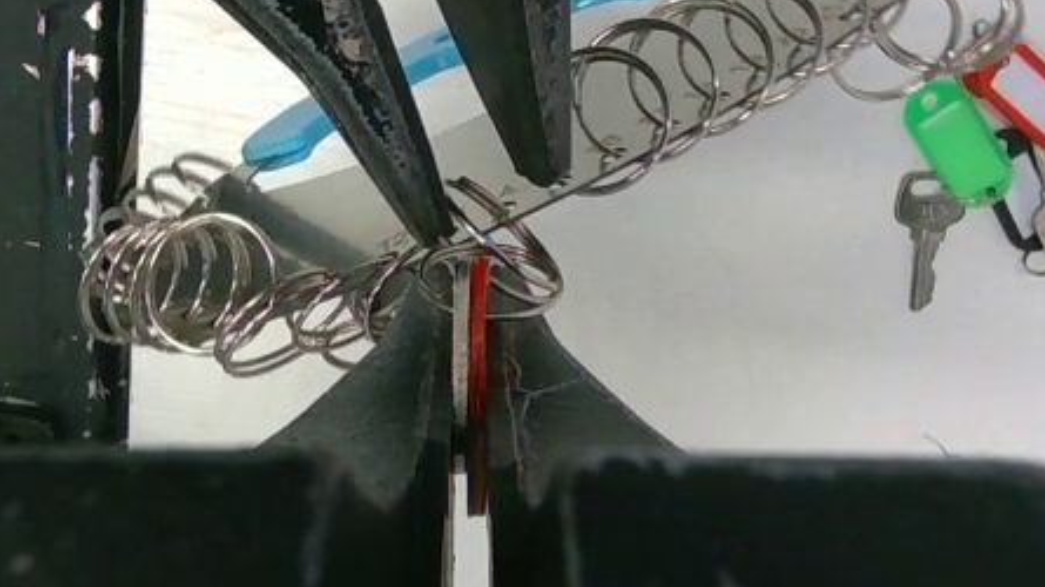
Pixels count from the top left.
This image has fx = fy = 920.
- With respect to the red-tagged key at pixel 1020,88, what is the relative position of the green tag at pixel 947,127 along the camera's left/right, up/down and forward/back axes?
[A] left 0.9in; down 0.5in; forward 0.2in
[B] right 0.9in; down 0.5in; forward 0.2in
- [A] left 0.9in; down 0.5in; forward 0.2in
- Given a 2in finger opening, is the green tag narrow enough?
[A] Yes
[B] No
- [A] Yes
